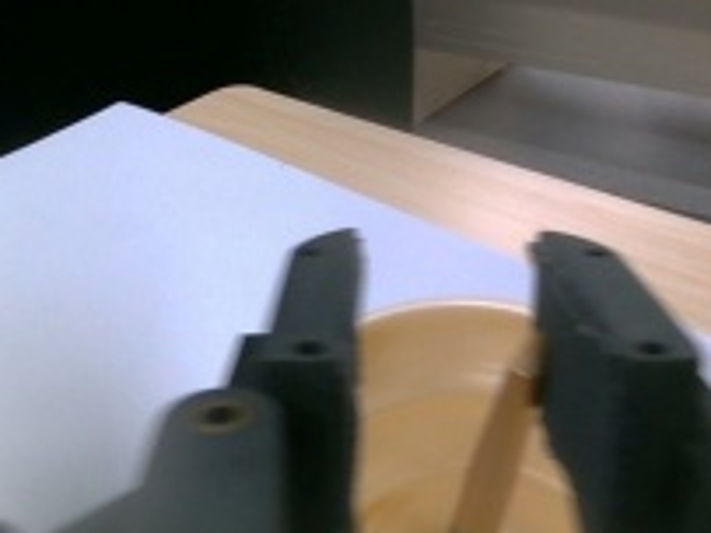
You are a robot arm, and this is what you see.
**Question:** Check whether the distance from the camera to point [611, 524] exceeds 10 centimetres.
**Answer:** no

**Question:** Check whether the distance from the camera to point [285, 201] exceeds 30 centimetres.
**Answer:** yes

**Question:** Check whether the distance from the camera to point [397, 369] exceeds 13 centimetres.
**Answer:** yes

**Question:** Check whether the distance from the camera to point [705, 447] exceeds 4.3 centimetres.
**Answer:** yes

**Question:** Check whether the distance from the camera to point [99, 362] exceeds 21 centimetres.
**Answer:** yes

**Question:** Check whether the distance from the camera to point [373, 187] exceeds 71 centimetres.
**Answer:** no

